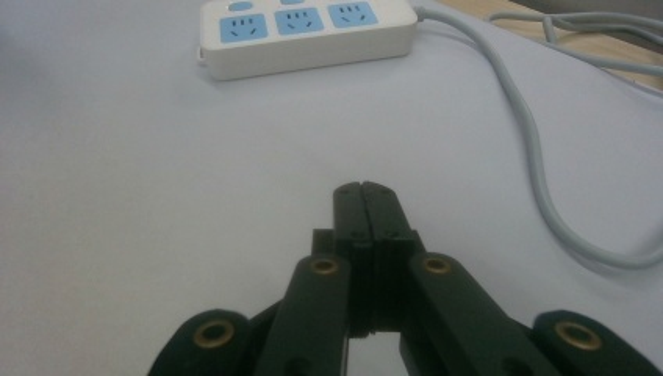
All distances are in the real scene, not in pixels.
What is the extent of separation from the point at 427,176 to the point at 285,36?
14.5cm

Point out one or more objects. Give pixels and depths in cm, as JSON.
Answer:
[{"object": "strip", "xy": [308, 32], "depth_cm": 25.3}]

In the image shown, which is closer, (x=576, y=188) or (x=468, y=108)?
(x=576, y=188)

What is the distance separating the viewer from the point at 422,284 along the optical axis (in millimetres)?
66

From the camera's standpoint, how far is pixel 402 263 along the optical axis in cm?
8.0

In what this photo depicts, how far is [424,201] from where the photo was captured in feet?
0.68

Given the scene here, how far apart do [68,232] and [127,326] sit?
0.07m

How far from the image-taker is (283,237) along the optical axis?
0.19 m

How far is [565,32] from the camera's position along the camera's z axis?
0.35 metres

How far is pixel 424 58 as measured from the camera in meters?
0.28

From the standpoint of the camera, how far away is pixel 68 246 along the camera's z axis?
0.618ft

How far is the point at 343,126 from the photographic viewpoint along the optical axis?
0.791ft

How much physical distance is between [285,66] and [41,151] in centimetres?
17.8

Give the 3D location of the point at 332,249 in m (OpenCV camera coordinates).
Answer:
(0.000, 0.015, 0.085)

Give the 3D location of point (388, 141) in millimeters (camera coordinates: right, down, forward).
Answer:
(40, -31, 233)

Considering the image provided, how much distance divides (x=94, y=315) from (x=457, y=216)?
0.20 metres

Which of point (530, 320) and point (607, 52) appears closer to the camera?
point (530, 320)

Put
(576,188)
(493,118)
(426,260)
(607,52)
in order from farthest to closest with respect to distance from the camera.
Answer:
(607,52), (493,118), (576,188), (426,260)
